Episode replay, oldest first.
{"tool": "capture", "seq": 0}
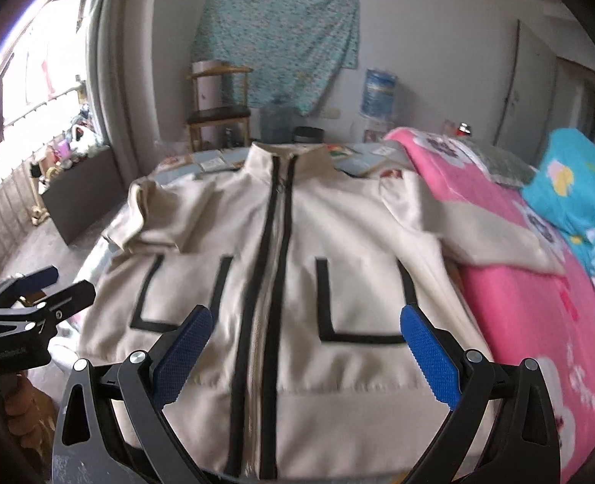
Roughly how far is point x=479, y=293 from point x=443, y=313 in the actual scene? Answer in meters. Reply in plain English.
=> 0.09 m
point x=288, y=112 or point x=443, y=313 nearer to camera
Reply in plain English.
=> Point x=443, y=313, it seems.
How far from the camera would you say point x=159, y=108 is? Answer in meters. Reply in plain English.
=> Depth: 1.29 m.
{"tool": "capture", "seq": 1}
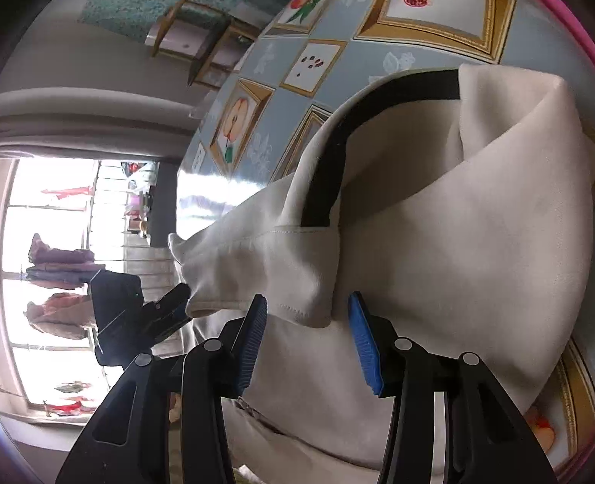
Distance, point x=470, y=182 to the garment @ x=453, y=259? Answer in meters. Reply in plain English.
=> About 0.03 m.
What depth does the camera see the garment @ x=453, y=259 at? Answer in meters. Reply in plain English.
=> Its depth is about 0.08 m.
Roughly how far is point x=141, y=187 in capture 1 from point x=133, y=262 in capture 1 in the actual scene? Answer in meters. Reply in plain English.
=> Looks like 1.29 m.
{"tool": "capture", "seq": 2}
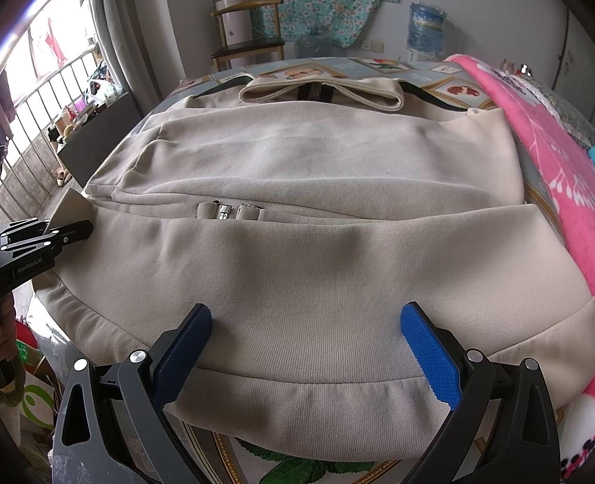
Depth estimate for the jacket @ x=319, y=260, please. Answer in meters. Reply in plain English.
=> Close to 0.12 m.
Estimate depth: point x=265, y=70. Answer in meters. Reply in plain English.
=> Roughly 0.38 m.
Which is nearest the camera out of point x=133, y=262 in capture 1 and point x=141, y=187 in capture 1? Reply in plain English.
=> The closer one is point x=141, y=187 in capture 1.
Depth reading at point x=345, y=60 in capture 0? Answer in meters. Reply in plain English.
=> Approximately 1.44 m.
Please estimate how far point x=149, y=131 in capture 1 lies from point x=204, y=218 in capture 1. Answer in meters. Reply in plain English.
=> Approximately 1.48 m.
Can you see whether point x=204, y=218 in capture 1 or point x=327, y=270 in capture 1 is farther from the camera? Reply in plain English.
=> The more distant is point x=204, y=218 in capture 1.
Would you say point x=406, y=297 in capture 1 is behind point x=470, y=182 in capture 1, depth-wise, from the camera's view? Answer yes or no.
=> yes
